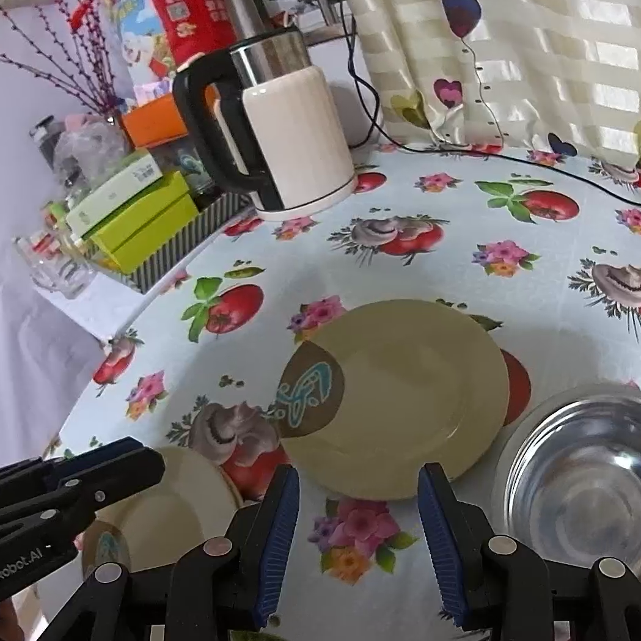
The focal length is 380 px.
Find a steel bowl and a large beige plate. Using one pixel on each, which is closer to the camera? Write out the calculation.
Steel bowl: pixel (605, 469), depth ~ 17.8 cm
Large beige plate: pixel (394, 387), depth ~ 24.4 cm
Depths: 17.8 < 24.4
Closer to the camera: steel bowl
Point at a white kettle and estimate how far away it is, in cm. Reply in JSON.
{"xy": [272, 141], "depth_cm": 35.3}
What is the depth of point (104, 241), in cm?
40.1
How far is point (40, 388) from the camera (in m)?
0.85
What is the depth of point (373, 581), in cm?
18.2
